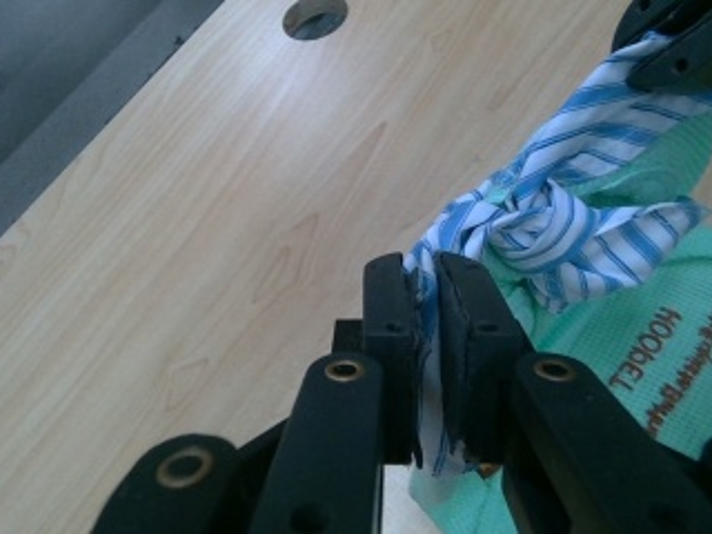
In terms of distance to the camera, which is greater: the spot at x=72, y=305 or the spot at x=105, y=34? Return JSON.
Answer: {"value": "spot at x=105, y=34"}
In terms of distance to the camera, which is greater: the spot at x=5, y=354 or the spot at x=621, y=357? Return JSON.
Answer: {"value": "spot at x=5, y=354"}
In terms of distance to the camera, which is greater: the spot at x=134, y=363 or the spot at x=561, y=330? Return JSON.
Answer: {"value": "spot at x=134, y=363"}
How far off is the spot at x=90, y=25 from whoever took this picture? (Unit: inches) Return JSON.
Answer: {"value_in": 50.5}
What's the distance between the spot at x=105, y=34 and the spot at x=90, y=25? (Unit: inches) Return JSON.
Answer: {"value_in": 2.9}
